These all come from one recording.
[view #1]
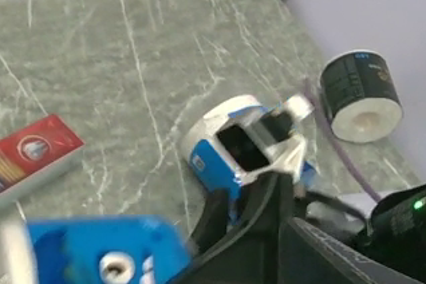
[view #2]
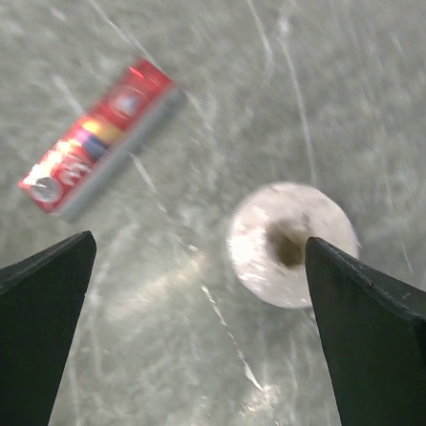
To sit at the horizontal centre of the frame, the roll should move left.
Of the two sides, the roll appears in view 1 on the right.
